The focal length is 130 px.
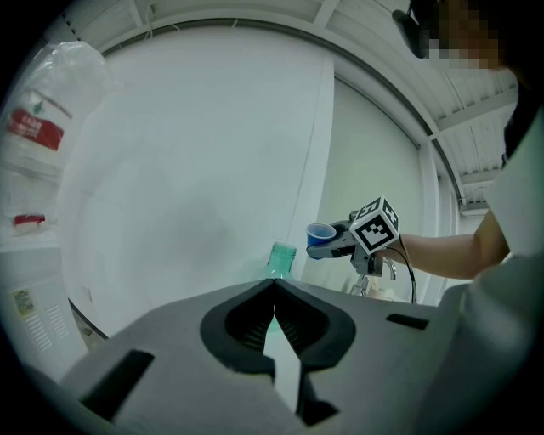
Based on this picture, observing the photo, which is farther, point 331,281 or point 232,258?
point 331,281

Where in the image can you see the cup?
[320,236]

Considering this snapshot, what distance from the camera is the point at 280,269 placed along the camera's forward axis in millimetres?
302

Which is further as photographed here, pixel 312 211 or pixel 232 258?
pixel 312 211

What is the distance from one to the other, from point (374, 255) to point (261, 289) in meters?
0.26

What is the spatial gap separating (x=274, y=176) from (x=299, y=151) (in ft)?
0.49

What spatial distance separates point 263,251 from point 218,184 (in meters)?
0.28

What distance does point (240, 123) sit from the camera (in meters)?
0.43

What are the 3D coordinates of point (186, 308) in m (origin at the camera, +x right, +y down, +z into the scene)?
(-0.049, 0.053, 0.056)

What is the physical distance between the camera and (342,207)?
65.4 cm

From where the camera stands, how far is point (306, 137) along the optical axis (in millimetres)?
473

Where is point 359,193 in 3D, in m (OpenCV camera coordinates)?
(0.533, -0.142, 0.692)

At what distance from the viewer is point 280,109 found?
46.0cm

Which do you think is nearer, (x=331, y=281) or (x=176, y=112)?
(x=176, y=112)

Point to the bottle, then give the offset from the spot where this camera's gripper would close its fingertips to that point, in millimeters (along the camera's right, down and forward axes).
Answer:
(280, 258), offset (10, 51, 196)

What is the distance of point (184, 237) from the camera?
383 millimetres

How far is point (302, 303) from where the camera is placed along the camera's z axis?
70 mm

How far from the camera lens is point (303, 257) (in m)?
0.45

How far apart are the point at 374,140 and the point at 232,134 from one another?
107.2 cm
